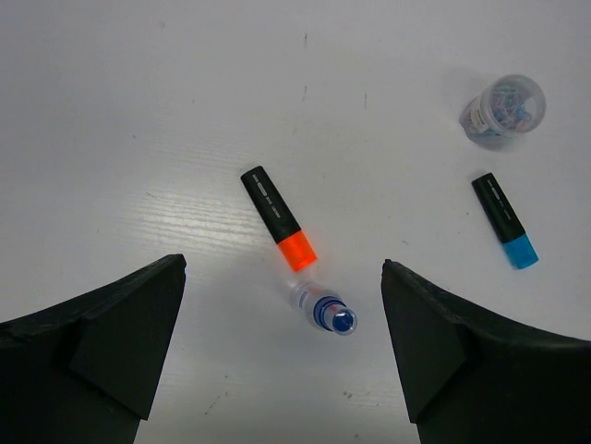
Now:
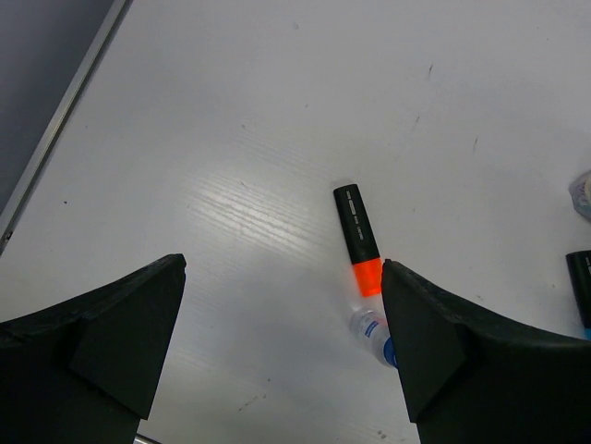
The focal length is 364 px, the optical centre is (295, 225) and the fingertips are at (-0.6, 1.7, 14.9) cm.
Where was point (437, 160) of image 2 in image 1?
[333, 123]
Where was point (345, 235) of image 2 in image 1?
[263, 218]
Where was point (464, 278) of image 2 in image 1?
[387, 229]
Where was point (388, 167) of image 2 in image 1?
[289, 142]
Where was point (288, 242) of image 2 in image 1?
[210, 239]
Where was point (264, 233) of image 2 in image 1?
[183, 237]
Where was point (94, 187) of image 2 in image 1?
out of view
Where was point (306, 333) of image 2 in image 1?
[250, 322]
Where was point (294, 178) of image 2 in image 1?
[199, 175]
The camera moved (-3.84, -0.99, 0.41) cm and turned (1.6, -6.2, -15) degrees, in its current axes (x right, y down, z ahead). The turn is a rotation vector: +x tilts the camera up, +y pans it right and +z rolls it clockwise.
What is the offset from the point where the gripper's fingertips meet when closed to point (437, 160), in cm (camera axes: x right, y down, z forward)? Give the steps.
In image 1: (333, 123)
Lens distortion: small
Corrected for the turn = (333, 123) rotated by (-1.6, 6.2, 15) degrees = (397, 150)
Shift in x = 397 - 437 = -40 px
Pixels from centre = 397 - 295 = 102 px
Depth = (focal length * move right - pixels from centre * move ahead) / shift = (364 * (-3.84) - 102 * 0.41) / (-40) = (-1397.76 - 41.82) / (-40) = -1439.58 / (-40) = 36.0 cm
Right of the camera = (x - centre x) * depth / focal length = (437 - 295) * 36.0 / 364 = 14.0 cm
Down from the camera = (y - centre y) * depth / focal length = (160 - 225) * 36.0 / 364 = -6.4 cm
From the fingertips = (right, down, depth) - fingertips = (14.0, -6.4, 36.0) - (-0.6, 1.7, 14.9) = (14.6, -8.1, 21.1) cm
Between the fingers? no
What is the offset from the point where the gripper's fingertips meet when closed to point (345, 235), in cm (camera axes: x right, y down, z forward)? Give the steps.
In image 1: (263, 218)
Lens distortion: small
Corrected for the turn = (263, 218) rotated by (-1.6, 6.2, 15) degrees = (304, 225)
Shift in x = 304 - 345 = -41 px
Pixels from centre = 304 - 295 = 9 px
Depth = (focal length * move right - pixels from centre * move ahead) / shift = (364 * (-3.84) - 9 * 0.41) / (-41) = (-1397.76 - 3.69) / (-41) = -1401.45 / (-41) = 34.2 cm
Right of the camera = (x - centre x) * depth / focal length = (345 - 295) * 34.2 / 364 = 4.7 cm
Down from the camera = (y - centre y) * depth / focal length = (235 - 225) * 34.2 / 364 = 0.9 cm
From the fingertips = (right, down, depth) - fingertips = (4.7, 0.9, 34.2) - (-0.6, 1.7, 14.9) = (5.3, -0.8, 19.3) cm
Between the fingers? no
